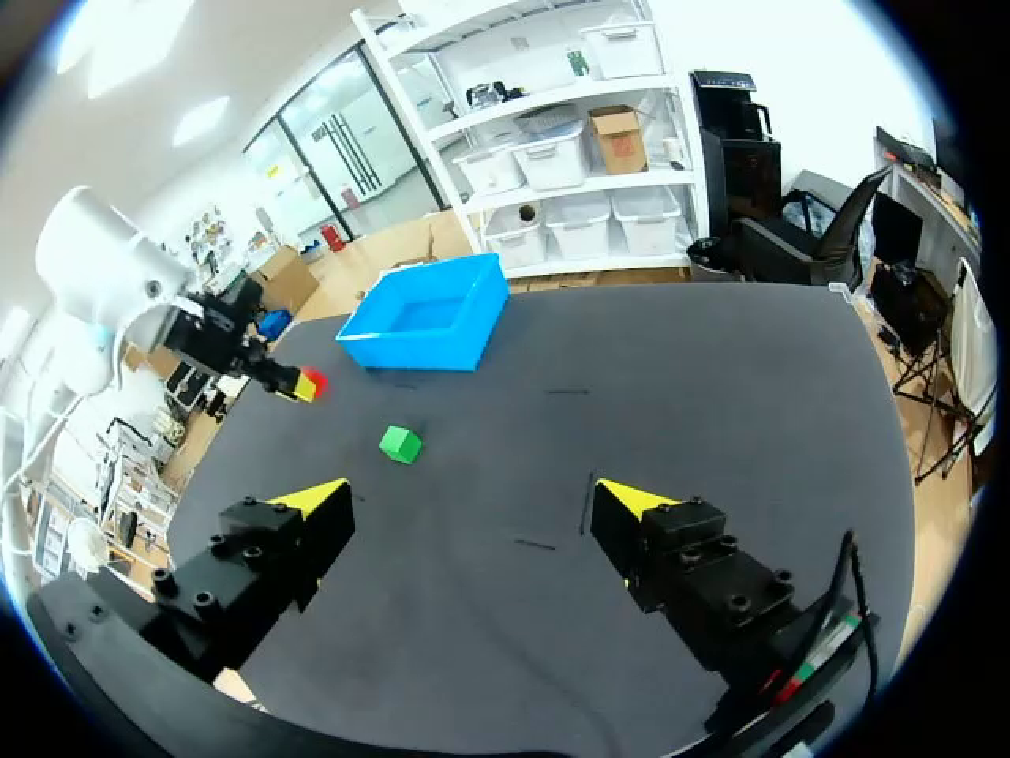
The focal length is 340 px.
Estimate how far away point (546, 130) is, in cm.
115.6
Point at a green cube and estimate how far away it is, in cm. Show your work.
Position in the image: (403, 447)
Opposite edges: (384, 436), (421, 454)
Apparent size = sqrt((421 - 384)**2 + (454 - 436)**2) = 41 px
Actual size ~ 4.5 cm
Distance = focal length * actual size / apparent size = 340 * 4.5 / 41 = 37.3 cm
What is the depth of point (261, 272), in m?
2.722
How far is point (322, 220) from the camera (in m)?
3.740
